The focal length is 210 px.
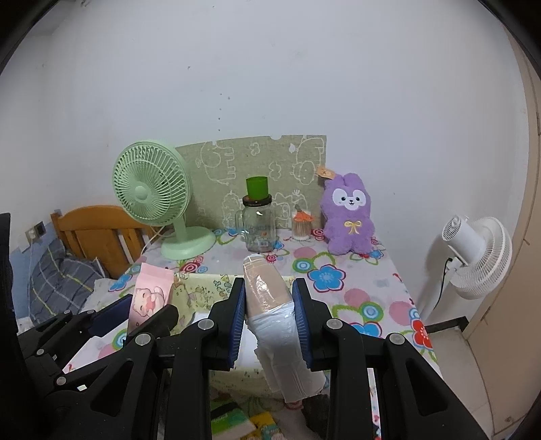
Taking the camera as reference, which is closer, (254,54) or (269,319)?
(269,319)

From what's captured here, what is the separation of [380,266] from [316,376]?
42.1 cm

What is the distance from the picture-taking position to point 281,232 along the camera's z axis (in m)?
0.63

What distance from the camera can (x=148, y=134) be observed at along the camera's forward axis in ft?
1.83

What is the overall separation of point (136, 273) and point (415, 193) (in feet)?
2.85

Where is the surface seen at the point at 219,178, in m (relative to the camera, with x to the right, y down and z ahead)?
(-0.150, -0.163, 0.612)

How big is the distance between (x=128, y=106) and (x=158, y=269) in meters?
0.71

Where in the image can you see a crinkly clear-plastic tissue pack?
(274, 305)

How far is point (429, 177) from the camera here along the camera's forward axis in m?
0.51

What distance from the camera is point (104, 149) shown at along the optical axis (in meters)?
0.58

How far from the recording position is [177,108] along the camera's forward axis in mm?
515

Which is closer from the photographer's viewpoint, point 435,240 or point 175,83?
point 175,83

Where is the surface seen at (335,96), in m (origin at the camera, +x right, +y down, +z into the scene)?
(0.181, -0.370, 0.460)

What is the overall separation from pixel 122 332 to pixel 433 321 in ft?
4.58

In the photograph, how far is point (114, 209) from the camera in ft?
2.19

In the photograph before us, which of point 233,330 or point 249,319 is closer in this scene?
point 233,330

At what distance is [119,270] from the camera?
838mm

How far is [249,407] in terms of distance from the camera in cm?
20.1
